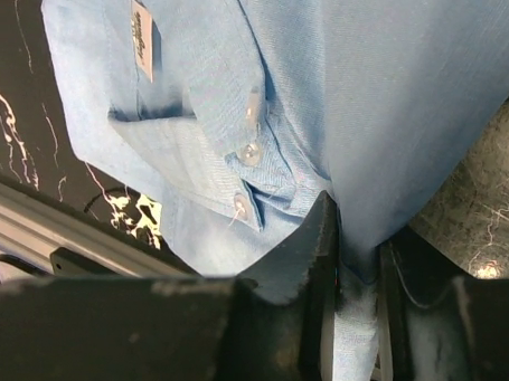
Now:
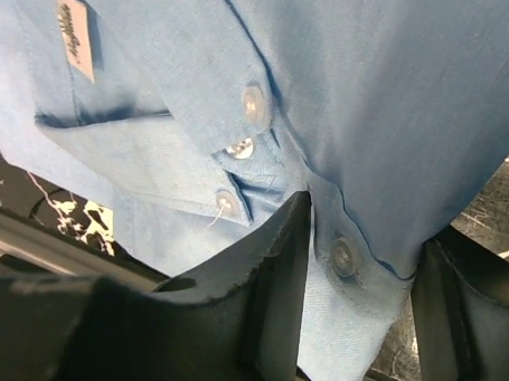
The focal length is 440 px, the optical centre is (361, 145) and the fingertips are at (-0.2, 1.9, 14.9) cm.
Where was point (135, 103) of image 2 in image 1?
[182, 102]
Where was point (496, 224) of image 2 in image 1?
out of view
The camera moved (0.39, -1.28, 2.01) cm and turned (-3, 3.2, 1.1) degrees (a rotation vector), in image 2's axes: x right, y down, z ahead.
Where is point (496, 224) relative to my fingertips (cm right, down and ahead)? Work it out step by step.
Same point in image 1: out of view, so can't triangulate
Depth by eye ≈ 19.4 cm
Right of the camera = (x − centre x) × depth / focal length = (496 − 361) × 19.4 / 440 = 6.0 cm
Down from the camera = (y − centre y) × depth / focal length = (224 − 145) × 19.4 / 440 = 3.5 cm
Offset = (right, down, depth) − fingertips = (6.0, 3.5, 19.4) − (-0.2, 1.9, 14.9) = (6.2, 1.6, 4.5) cm
Between the fingers? no
